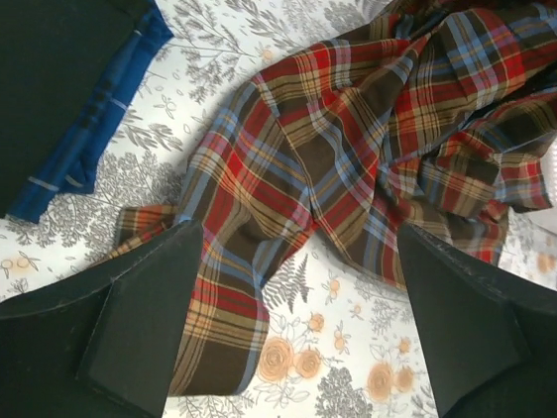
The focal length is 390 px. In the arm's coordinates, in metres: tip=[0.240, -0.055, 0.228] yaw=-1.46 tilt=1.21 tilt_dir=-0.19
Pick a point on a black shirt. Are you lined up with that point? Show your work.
Black shirt: pixel (53, 42)
Where the gripper would land if lowered straight down: (143, 253)
Offset right in the image ~ -0.085 m
Offset up in the image ~ 0.125 m
Image right, in the arm's axes = (cos(yaw), sin(yaw)) = (cos(-1.46), sin(-1.46)) = (0.111, -0.994)
Image up, in the arm's axes = (-sin(yaw), cos(yaw)) = (0.994, 0.111)
Move = offset right * image right + offset up * image up = -0.085 * (0.111, -0.994) + 0.125 * (0.994, 0.111) = (0.115, 0.098) m
Goal = tip + move = (0.240, -0.055) + (0.115, 0.098) = (0.355, 0.043) m
Distance to move = sqrt(0.115**2 + 0.098**2) = 0.151 m
Lined up (within 0.02 m)? 0.151 >= 0.02, so no
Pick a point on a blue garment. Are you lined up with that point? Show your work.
Blue garment: pixel (102, 131)
Where the gripper would land if lowered straight down: (143, 253)
Offset right in the image ~ -0.047 m
Offset up in the image ~ 0.082 m
Image right, in the arm's axes = (cos(yaw), sin(yaw)) = (cos(-1.46), sin(-1.46)) = (0.111, -0.994)
Image up, in the arm's axes = (-sin(yaw), cos(yaw)) = (0.994, 0.111)
Move = offset right * image right + offset up * image up = -0.047 * (0.111, -0.994) + 0.082 * (0.994, 0.111) = (0.076, 0.056) m
Goal = tip + move = (0.240, -0.055) + (0.076, 0.056) = (0.316, 0.001) m
Distance to move = sqrt(0.076**2 + 0.056**2) = 0.094 m
Lined up (within 0.02 m)? 0.094 >= 0.02, so no
